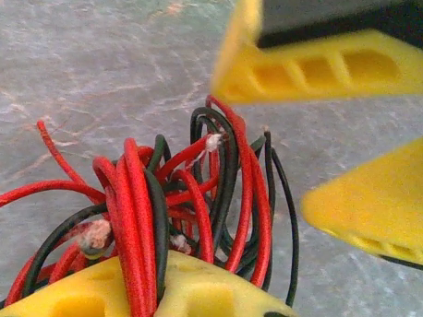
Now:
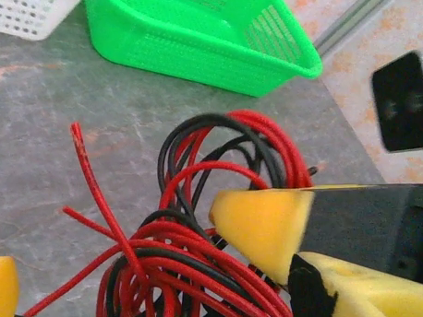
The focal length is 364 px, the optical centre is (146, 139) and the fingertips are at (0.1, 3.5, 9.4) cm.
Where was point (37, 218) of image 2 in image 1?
[118, 106]
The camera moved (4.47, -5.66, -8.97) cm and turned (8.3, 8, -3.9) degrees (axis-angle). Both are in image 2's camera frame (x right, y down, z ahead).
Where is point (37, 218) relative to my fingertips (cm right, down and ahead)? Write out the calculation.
Same point in image 1: (118, 106)
Lens distortion: small
Without the rotation = (118, 106) rotated by (-8.3, -8, 3.9) degrees = (67, 155)
Disparity in y = 155 - 218 = -63 px
Pixels from centre = 155 - 139 = 16 px
Depth = (focal length · move down - pixels from centre · move ahead) / disparity = (364 · (-5.66) - 16 · (-8.97)) / (-63) = (-2060.24 - (-143.52)) / (-63) = -1916.72 / (-63) = 30.4 cm
Right of the camera = (x - centre x) · depth / focal length = (37 - 146) · 30.4 / 364 = -9.1 cm
Down from the camera = (y - centre y) · depth / focal length = (218 - 139) · 30.4 / 364 = 6.6 cm
Offset = (right, down, depth) - fingertips = (-9.1, 6.6, 30.4) - (0.1, 3.5, 9.4) = (-9.2, 3.1, 21.0) cm
Between the fingers? no
